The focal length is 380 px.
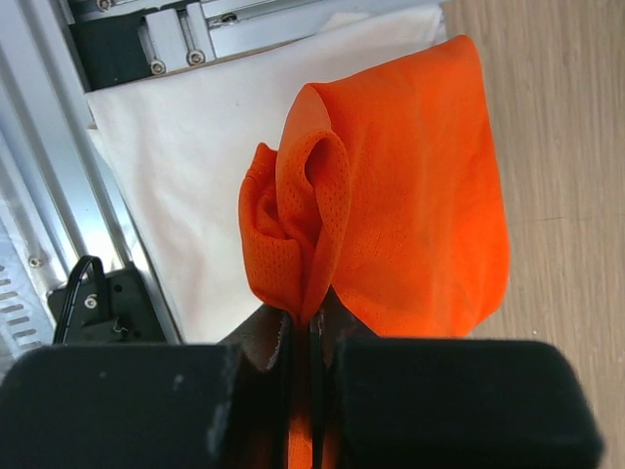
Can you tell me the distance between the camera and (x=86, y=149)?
0.885ft

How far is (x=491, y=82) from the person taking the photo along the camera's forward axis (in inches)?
11.23

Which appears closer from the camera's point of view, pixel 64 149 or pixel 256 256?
pixel 256 256

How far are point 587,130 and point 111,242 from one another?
38.0 cm

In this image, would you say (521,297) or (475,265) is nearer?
(475,265)

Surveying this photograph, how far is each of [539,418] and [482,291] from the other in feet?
0.856

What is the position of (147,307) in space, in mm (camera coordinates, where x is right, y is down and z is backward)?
(-130, 55, -300)

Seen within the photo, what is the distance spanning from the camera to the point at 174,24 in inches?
10.67

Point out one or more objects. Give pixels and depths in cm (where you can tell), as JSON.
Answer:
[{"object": "orange t-shirt", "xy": [410, 215]}, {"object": "white t-shirt", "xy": [176, 176], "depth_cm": 25.8}]

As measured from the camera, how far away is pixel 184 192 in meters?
0.260

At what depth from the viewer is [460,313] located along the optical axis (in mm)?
254

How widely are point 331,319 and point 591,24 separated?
1.066ft

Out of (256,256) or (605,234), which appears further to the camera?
(605,234)

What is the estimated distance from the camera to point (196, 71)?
0.817 ft

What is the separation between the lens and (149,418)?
3.0cm

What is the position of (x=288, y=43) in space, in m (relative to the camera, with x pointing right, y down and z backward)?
(-0.018, -0.138, -0.272)

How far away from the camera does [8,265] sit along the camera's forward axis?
28.3 centimetres

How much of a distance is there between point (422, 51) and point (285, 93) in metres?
0.088
